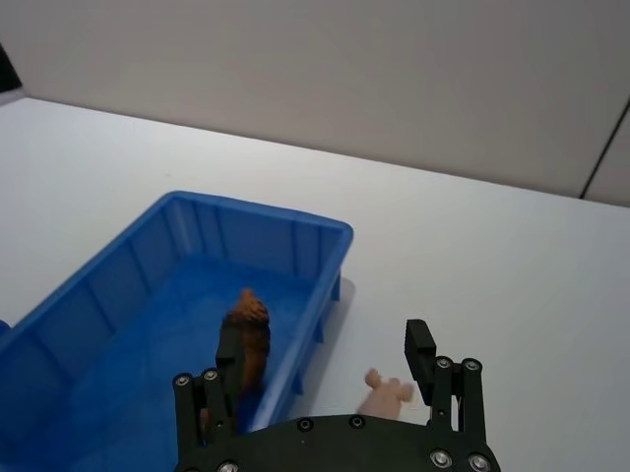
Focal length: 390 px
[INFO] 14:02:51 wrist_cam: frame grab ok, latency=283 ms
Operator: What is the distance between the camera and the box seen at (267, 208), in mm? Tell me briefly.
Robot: Around 333 mm.
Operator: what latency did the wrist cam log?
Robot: The wrist cam logged a latency of 283 ms.
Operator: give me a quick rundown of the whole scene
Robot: A blue plastic bin sits on a white table with a brown, textured object inside it. A small pinkish object is on the table to the right of the bin, partly hidden by the black gripper at the bottom of the view. Behind the table is a plain pale wall or panel with a dark line on the right.
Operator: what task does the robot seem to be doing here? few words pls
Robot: Probably sorting small objects into a bin
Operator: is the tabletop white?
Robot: Yes, the tabletop is white.
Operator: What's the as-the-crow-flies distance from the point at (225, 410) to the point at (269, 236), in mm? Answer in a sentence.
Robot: The distance is about 216 mm.
